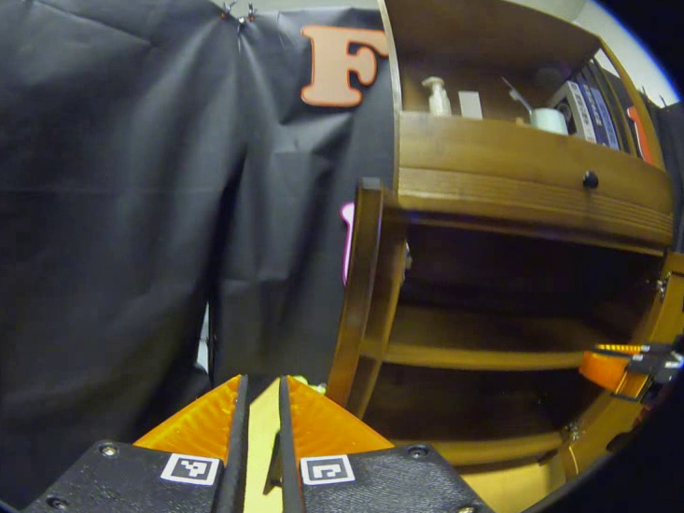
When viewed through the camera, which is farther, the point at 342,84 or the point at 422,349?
the point at 342,84

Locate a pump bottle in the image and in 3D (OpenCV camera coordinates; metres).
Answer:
(438, 97), at (0.240, -0.392, 0.562)

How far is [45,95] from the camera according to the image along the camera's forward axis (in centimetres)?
20.6

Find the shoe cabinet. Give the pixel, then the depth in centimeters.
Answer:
(512, 184), 33.0 centimeters

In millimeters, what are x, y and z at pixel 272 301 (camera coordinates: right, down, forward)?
(-177, 134, 748)

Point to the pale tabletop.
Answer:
[256,427]

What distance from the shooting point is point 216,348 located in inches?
27.46

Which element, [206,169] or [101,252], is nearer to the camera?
[101,252]

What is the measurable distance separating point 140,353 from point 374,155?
0.765m

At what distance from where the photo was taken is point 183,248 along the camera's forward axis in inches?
19.74

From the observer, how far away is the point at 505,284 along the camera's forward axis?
2.118ft

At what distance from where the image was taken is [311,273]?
79.1cm

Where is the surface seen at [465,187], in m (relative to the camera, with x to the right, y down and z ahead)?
(0.158, -0.092, 0.343)

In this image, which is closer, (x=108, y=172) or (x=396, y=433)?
(x=108, y=172)

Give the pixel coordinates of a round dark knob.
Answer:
[590,180]

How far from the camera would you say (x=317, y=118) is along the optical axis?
0.744 m

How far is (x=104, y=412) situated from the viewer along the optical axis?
35.9 centimetres

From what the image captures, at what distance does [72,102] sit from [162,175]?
23.8cm

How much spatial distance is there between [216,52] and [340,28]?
41.1cm

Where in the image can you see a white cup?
(548,119)

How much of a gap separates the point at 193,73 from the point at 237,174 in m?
0.306

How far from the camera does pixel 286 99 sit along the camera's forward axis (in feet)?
2.368
